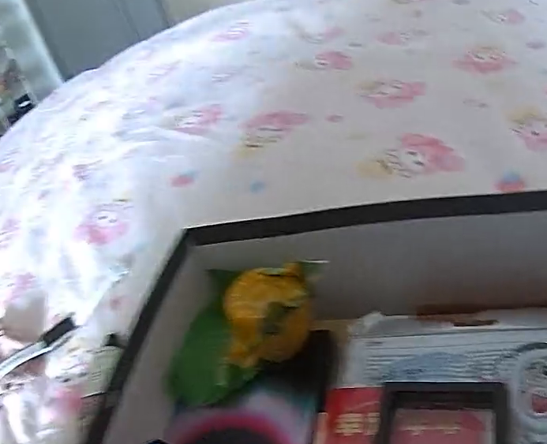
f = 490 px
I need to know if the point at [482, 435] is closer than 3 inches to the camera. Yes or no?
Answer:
no
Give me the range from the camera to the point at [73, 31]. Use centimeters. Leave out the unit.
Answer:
260.4
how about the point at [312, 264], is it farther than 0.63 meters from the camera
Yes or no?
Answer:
no
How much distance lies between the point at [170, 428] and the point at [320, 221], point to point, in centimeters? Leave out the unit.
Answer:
16.9
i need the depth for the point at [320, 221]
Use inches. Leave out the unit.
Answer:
12.4
